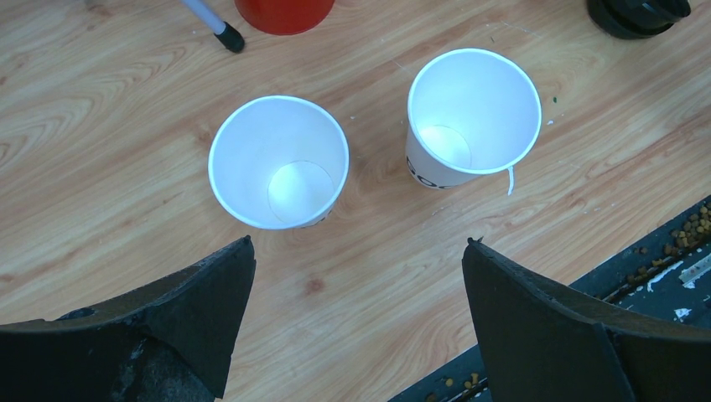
the surface at (543, 290) depth from viewpoint:
9.4 centimetres
the surface at (589, 230) depth from viewpoint:
33.7 centimetres
the surface at (560, 93) depth from viewpoint:
36.1 centimetres
the surface at (523, 190) depth from viewpoint:
34.3 centimetres
the surface at (227, 273) depth from viewpoint:
11.6 centimetres
